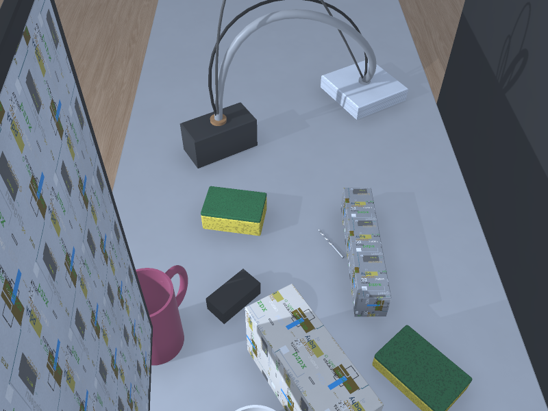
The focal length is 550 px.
### how far away is the box seen at (364, 253) from the camera in this shot
Roughly 0.73 m.

### I'd like the distance from the camera to the sponge seen at (421, 371).
About 0.63 m from the camera.

### Distance of the block seen at (233, 296) from the lens?
0.70 m or so.

### What is the depth value of the spot at pixel (505, 89)?
Approximately 1.24 m.

### Looking at this photo, what's the depth of the spot at pixel (424, 408)?
Approximately 0.62 m.

